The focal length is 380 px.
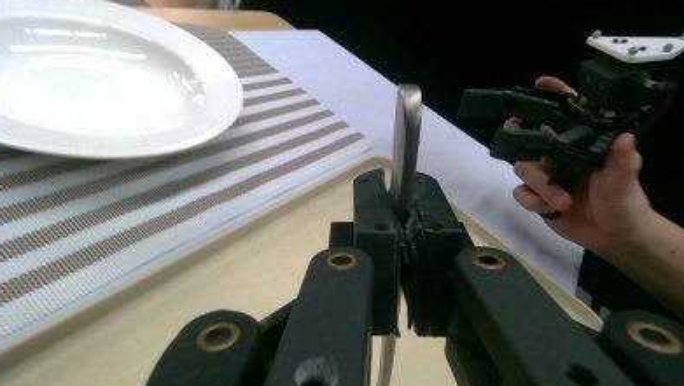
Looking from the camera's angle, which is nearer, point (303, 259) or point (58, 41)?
point (303, 259)

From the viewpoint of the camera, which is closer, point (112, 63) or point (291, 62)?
point (112, 63)

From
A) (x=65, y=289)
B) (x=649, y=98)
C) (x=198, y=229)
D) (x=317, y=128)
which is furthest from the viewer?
(x=317, y=128)

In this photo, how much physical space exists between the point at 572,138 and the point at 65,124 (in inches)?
14.26

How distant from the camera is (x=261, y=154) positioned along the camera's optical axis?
13.03 inches

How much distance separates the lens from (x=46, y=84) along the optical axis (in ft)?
0.920

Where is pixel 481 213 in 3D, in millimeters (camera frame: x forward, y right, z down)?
(404, 151, 23)

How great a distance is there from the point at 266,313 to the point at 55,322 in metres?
0.098

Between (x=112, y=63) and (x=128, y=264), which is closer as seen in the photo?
(x=128, y=264)

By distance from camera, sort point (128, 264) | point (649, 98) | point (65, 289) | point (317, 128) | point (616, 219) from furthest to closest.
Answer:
point (317, 128) → point (616, 219) → point (649, 98) → point (128, 264) → point (65, 289)

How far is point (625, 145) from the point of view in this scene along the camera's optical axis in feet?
0.923

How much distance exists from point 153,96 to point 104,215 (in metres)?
0.131

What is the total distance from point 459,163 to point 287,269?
0.982 ft

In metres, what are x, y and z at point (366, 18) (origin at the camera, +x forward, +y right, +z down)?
(1.152, 0.075, -0.530)

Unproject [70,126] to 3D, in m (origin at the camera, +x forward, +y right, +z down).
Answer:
(0.264, -0.185, -0.045)

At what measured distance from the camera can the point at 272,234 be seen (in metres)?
0.263

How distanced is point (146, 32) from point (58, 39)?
6.6cm

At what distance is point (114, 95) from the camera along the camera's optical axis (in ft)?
0.999

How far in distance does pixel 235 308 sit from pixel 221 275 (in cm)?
2.3

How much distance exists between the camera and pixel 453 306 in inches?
3.17

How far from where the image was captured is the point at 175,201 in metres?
0.257

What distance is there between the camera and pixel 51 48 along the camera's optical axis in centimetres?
30.4

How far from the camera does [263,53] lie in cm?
48.3
